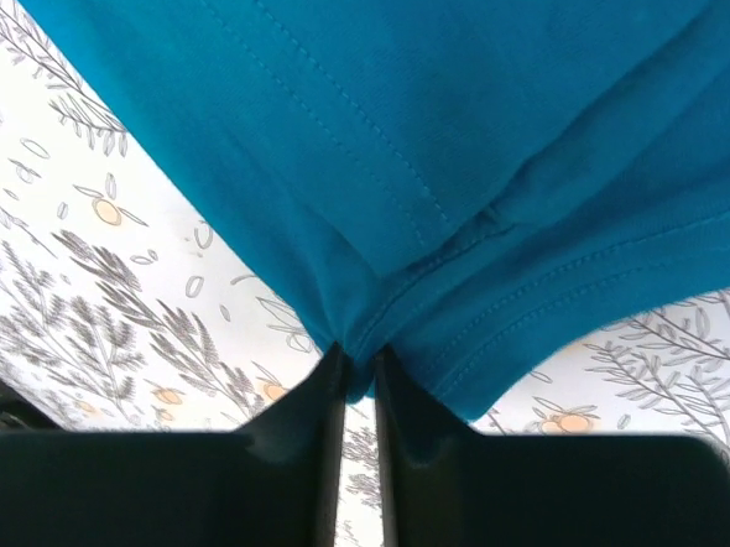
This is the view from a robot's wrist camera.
Question: From the spot at pixel (356, 411), how far is the spot at pixel (416, 514)? (in mm) No need to be exact.
Answer: around 131 millimeters

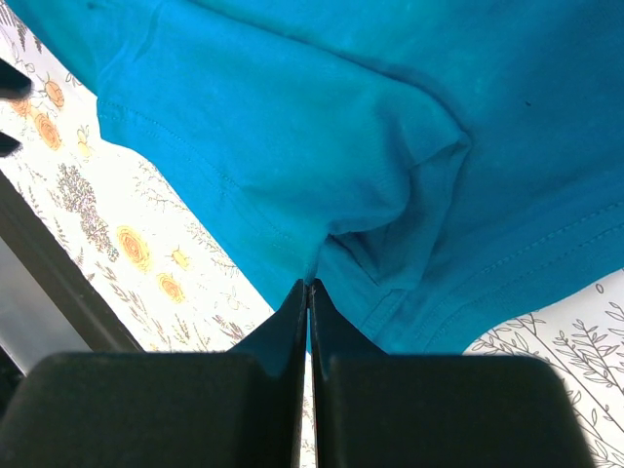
Question: From the spot at pixel (220, 156), how far is the spot at pixel (373, 46)? (in mm) No need to be exact.
Answer: around 92 millimeters

